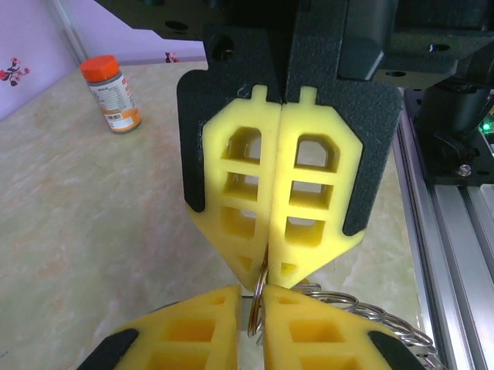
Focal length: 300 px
Could you tell me how far to the left or right the orange-capped bottle is from the fingers? In inches, please. Roughly is fine. 8 in to the left.
Estimate how much forward motion is left before the fingertips draw level with the orange-capped bottle. In inches, please. Roughly is fine. Around 15 in.
